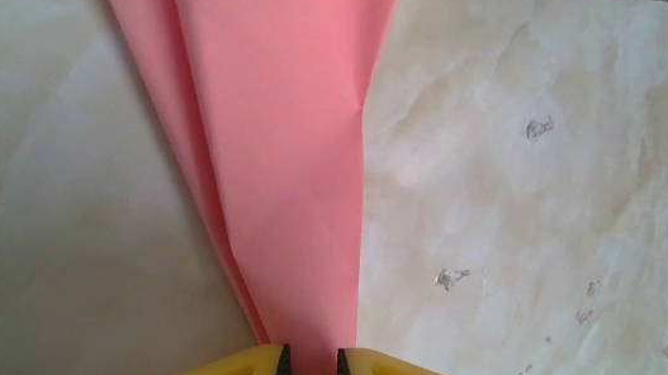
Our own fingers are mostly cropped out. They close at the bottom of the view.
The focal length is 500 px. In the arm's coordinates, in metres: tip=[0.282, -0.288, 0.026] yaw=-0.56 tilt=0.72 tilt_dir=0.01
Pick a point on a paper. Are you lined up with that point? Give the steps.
Paper: at (283, 109)
Where the gripper would land if lowered vertically: (301, 362)
Error right in the picture ≈ -0.004 m
Error up in the picture ≈ 0.048 m
Picture right, in the arm's axes = (cos(yaw), sin(yaw)) = (cos(-0.56), sin(-0.56)) = (0.847, -0.531)
Picture up, in the arm's axes = (-sin(yaw), cos(yaw)) = (0.531, 0.847)
Move = error right × picture right + error up × picture up = -0.004 × (0.847, -0.531) + 0.048 × (0.531, 0.847) = (0.022, 0.043) m
Target = tip + move = (0.282, -0.288) + (0.022, 0.043) = (0.304, -0.245) m
Length of the move = √(0.022² + 0.043²) = 0.048 m
Lined up (within 0.02 m)? 0.048 ≥ 0.02, so no
